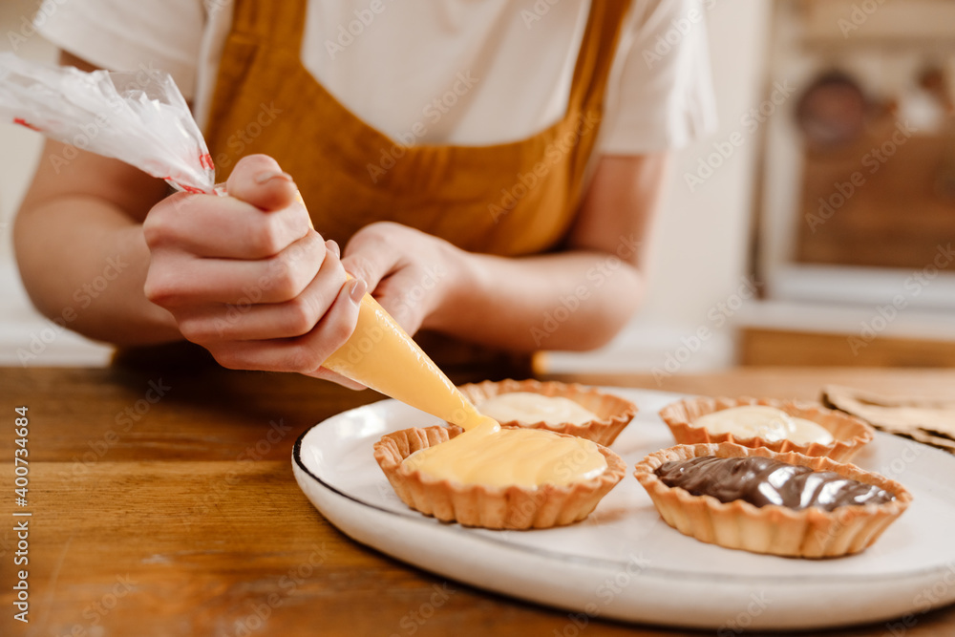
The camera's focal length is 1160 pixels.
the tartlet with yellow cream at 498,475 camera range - 17 inches
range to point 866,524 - 16 inches
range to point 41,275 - 23 inches
